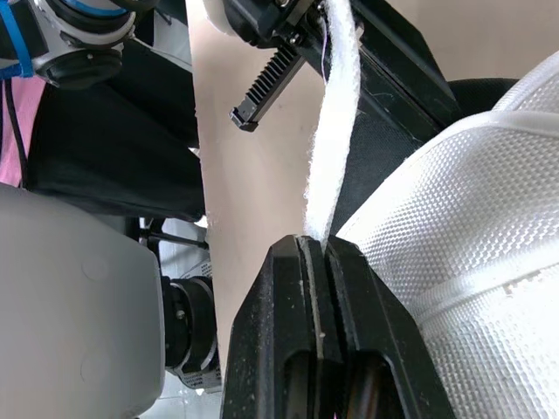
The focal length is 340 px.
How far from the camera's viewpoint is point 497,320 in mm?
73

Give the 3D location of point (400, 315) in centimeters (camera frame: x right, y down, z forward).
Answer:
(2.2, 1.9, 6.3)

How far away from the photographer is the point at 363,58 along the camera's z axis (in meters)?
0.112

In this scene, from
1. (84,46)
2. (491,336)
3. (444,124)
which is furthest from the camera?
(84,46)

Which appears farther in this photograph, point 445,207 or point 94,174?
point 94,174

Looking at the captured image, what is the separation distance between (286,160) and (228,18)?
83 millimetres

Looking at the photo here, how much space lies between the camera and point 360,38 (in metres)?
0.111

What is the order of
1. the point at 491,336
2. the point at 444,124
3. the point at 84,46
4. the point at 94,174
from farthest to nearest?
the point at 94,174 > the point at 84,46 > the point at 444,124 > the point at 491,336

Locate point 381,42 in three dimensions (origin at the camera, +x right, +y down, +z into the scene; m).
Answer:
(0.033, -0.055, 0.110)

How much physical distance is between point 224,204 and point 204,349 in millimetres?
158

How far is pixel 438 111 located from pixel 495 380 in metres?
0.076

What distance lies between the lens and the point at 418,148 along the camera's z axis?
10.6 cm

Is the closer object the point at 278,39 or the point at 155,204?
the point at 278,39

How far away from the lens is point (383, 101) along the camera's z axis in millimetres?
112

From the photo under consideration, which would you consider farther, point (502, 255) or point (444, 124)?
point (444, 124)

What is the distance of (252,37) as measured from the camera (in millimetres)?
136

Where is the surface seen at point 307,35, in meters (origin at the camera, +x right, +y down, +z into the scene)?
(0.010, -0.064, 0.123)

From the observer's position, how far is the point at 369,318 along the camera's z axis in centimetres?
6.1

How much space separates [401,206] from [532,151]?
3.4 centimetres

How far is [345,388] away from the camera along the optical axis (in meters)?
0.059

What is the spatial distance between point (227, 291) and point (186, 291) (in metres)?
0.124

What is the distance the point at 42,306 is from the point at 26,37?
0.593ft

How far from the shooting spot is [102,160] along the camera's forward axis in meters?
0.629
